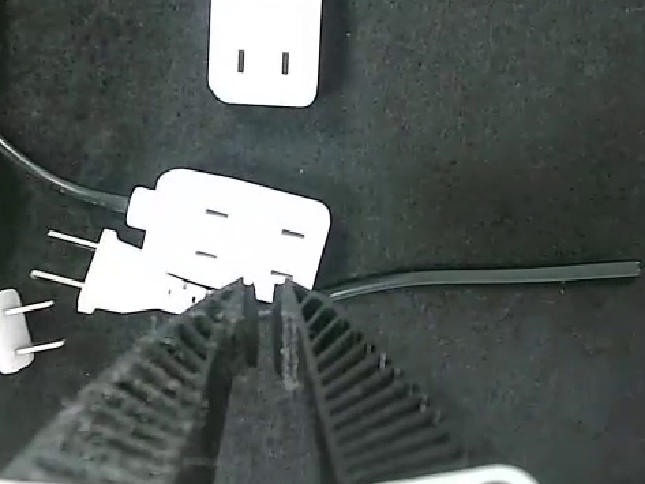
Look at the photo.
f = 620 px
Please compute the straight-line distance between the four-slot socket at pixel (265, 8) and the flat socket block at pixel (236, 233). I need it in millimeters. Answer: 61 millimetres
I'd like the distance from the camera to the flat socket block at pixel (236, 233). I need it in millimeters. Answer: 170 millimetres
I want to know how far the four-slot socket at pixel (265, 8) is from the camera. I need it in millimeters. Answer: 161 millimetres
Where along the depth axis is point (554, 44), counting from the camera? I need it in millimeters. Answer: 181 millimetres
I want to know how far point (147, 71) is from the camera. I need it in millimeters. Answer: 180 millimetres
How far away does point (77, 345) sit from the point where this was shot? I need it in millimeters. Answer: 191 millimetres
So how far is point (602, 128) from point (122, 299)? I need it in millimeters. Answer: 149 millimetres
Estimate the extra distance from the camera to point (602, 128) compared with point (55, 441). I need it in millimeters. Answer: 97 millimetres
